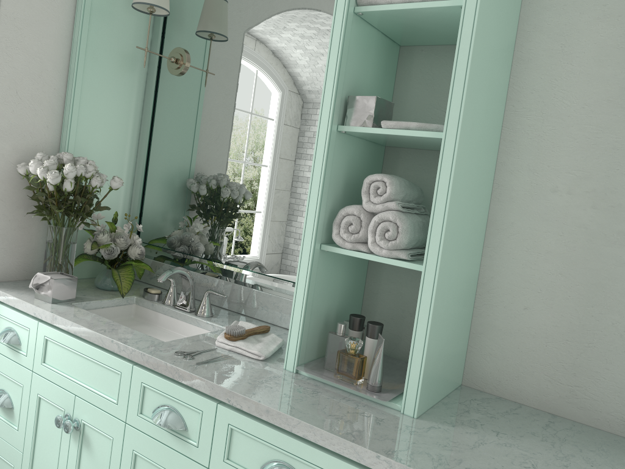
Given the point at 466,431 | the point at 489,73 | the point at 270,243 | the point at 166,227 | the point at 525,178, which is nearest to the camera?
the point at 466,431

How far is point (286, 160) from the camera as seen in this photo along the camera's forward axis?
2457mm

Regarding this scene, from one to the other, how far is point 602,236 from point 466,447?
0.82 m

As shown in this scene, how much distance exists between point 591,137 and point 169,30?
7.05 feet

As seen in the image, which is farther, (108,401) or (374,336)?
(108,401)

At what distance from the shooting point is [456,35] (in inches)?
76.1

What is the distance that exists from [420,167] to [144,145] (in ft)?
5.26

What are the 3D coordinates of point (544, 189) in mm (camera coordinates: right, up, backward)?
(800, 76, -1863)

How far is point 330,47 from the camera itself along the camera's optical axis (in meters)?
1.84

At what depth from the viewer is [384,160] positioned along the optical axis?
7.21 feet

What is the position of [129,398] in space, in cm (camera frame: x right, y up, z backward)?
(-64, -66, -190)

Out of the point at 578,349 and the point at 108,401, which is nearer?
the point at 578,349

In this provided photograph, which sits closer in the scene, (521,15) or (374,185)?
(374,185)

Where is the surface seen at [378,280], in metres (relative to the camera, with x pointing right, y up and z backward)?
(0.27, -0.28, -2.19)

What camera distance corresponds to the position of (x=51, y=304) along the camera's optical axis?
2.28m

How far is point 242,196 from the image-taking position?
8.50 ft

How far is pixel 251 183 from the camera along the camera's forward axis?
256cm

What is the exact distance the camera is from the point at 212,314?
8.03ft

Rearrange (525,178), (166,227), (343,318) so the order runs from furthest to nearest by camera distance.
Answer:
(166,227) → (343,318) → (525,178)

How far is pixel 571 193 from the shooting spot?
182cm

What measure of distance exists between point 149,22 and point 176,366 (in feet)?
5.69

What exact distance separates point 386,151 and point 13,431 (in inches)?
77.2

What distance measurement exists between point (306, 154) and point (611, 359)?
1.39m
